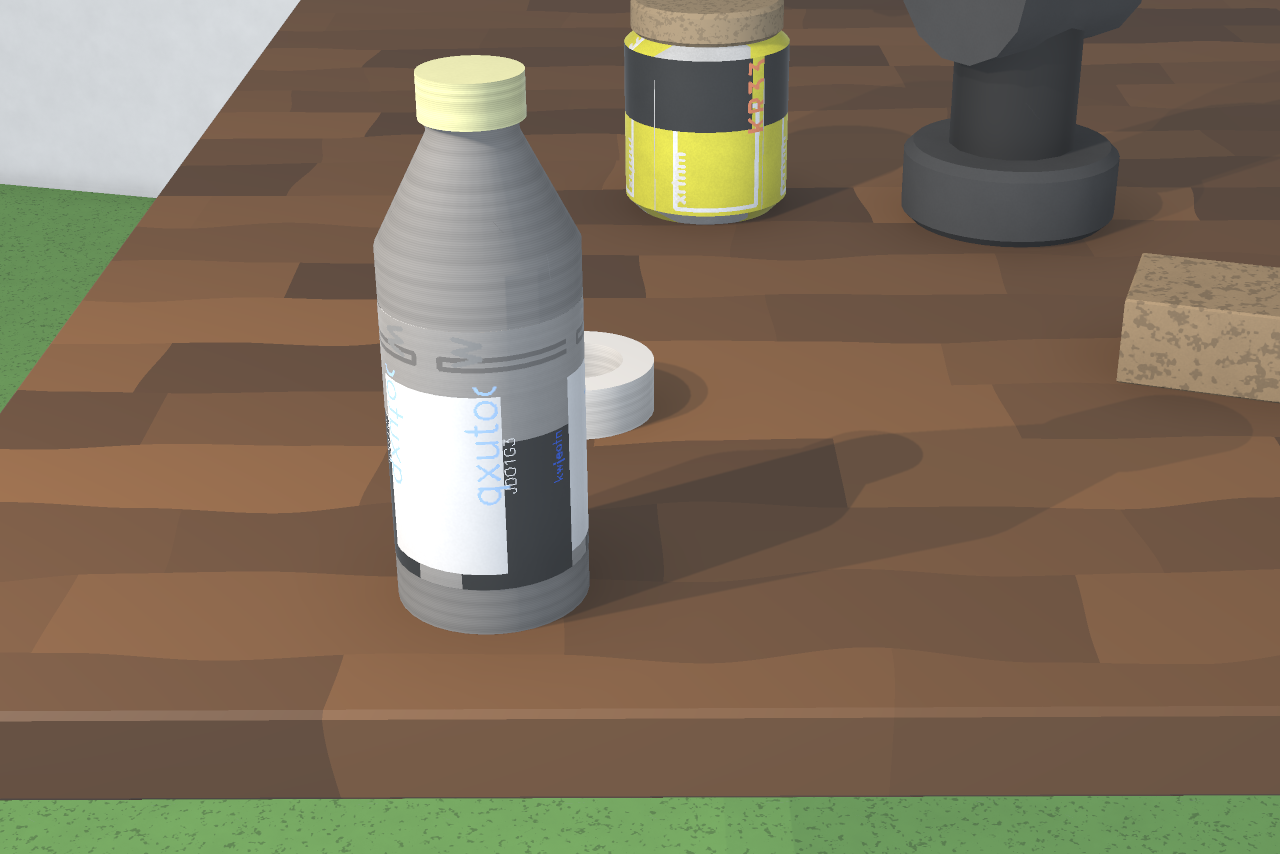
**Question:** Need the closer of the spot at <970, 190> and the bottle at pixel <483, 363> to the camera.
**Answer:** the bottle at pixel <483, 363>

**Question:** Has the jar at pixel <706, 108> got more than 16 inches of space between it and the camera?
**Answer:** yes

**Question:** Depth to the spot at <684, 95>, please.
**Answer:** 33.5 inches

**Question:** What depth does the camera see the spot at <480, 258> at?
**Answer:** 20.1 inches

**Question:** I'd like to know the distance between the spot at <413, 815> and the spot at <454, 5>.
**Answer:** 34.1 inches

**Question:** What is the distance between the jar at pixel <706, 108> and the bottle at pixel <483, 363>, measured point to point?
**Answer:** 14.2 inches

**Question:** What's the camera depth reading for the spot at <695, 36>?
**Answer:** 33.1 inches

